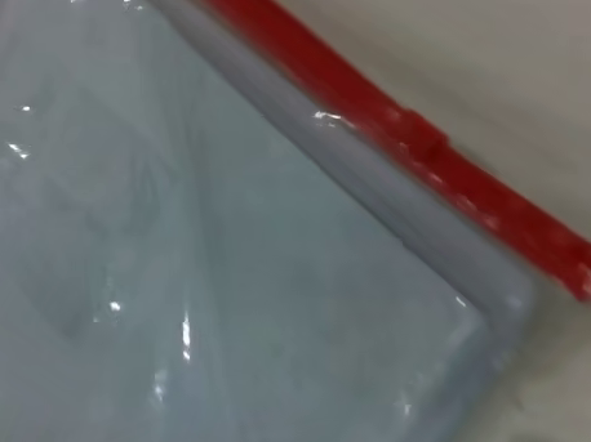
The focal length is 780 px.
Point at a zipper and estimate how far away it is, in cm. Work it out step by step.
Location: (405, 134)
Opposite edges: (390, 153), (418, 115)
Size in the image = √((418 − 390)² + (153 − 115)²) = 47 px
True size ≈ 1.1 cm
Depth = focal length × true size ÷ size in the image = 780 × 1.1 ÷ 47 = 18.3 cm
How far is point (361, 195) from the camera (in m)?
0.201
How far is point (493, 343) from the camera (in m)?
0.180
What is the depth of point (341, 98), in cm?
20.1
